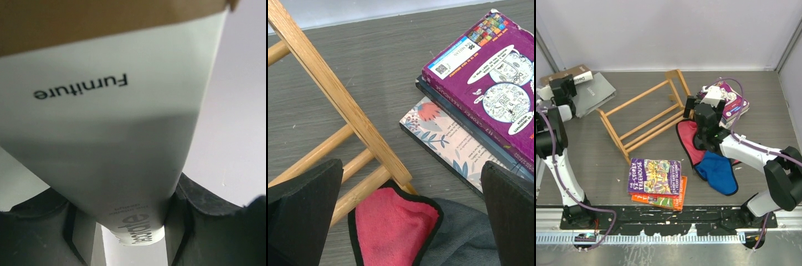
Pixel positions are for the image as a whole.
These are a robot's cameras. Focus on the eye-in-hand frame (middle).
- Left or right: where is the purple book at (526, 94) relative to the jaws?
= right
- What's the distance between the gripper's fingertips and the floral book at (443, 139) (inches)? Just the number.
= 6.3
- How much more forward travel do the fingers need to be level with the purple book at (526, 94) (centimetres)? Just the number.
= 12.5
